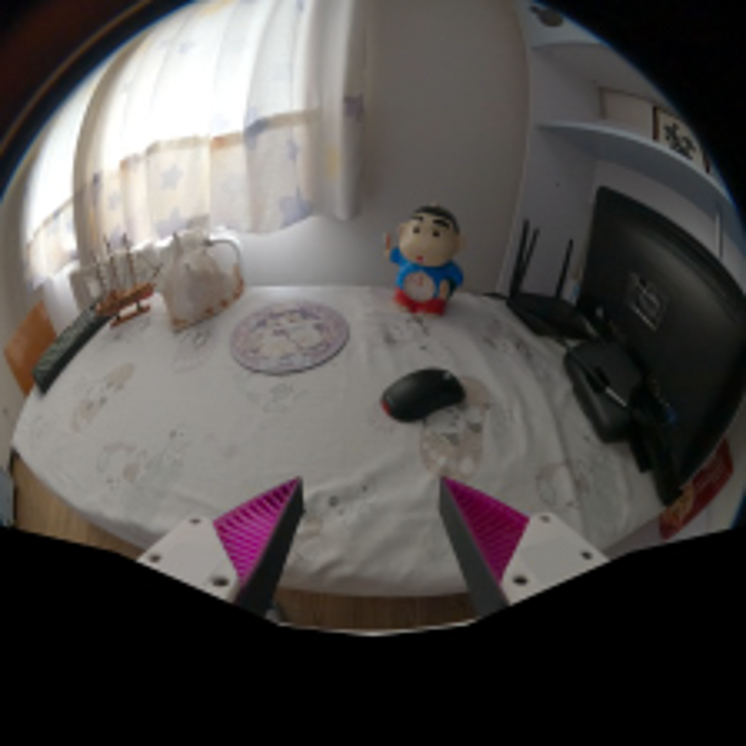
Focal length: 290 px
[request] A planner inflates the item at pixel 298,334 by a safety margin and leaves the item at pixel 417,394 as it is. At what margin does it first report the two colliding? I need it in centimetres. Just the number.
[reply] 12.7
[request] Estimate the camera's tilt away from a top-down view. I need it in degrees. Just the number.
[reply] 46
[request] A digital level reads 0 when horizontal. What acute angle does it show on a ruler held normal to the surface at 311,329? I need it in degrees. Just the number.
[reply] 89
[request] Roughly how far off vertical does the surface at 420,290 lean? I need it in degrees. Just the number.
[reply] 3
